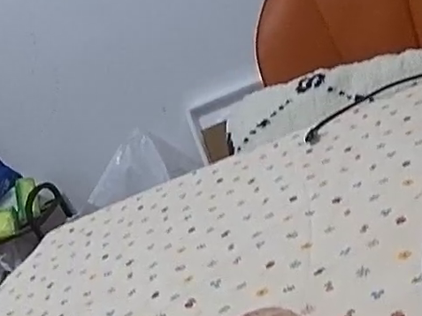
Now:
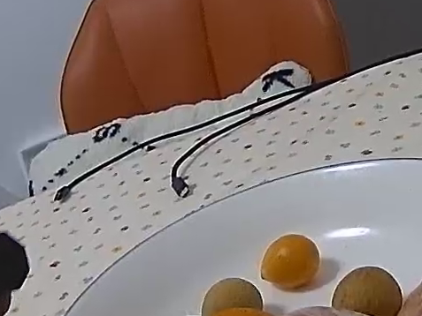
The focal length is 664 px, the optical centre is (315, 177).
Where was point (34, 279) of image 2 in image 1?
[316, 216]
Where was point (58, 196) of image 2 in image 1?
[307, 138]
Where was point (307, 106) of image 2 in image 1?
out of view
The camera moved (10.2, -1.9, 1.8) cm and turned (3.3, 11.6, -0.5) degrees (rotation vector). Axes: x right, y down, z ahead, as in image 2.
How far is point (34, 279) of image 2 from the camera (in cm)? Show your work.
Match in image 1: (316, 216)
Lens distortion: too large to triangulate
Depth by eye ~ 42.0 cm
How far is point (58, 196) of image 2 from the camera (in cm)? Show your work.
Match in image 1: (307, 138)
Lens distortion: too large to triangulate
Depth by eye ~ 55.3 cm
